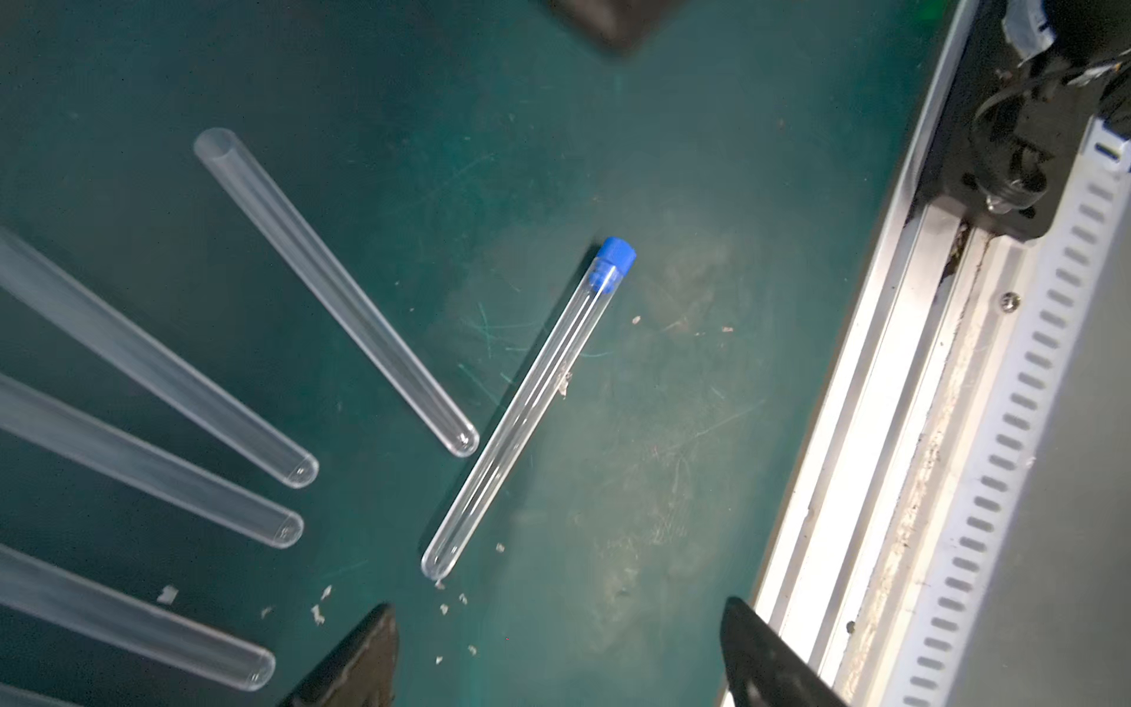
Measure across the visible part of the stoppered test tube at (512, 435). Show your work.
Actual size ≈ 16.8 cm
Opposite edges: (430, 579), (624, 241)
Apparent size = √((624 − 430)² + (579 − 241)²) = 390 px
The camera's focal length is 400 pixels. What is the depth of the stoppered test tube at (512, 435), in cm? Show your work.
Distance from the camera = focal length × actual size ÷ apparent size = 400 × 16.8 ÷ 390 = 17.2 cm
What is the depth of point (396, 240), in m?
0.169
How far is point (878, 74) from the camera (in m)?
0.195
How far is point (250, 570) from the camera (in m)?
0.170
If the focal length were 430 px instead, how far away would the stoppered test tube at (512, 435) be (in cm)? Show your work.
Distance from the camera = focal length × actual size ÷ apparent size = 430 × 16.8 ÷ 390 = 18.5 cm
